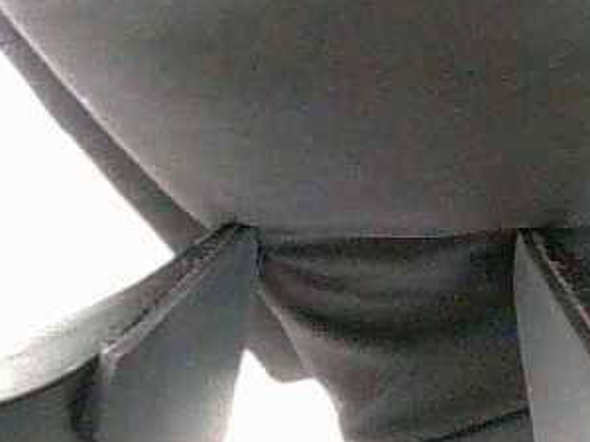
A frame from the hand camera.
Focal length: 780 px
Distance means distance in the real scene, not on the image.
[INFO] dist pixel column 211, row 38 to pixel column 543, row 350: 6.6 cm
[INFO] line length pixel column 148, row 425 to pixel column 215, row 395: 2.9 cm
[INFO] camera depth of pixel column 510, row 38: 10.7 cm
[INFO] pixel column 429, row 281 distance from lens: 14.8 cm
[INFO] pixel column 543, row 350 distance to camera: 11.2 cm
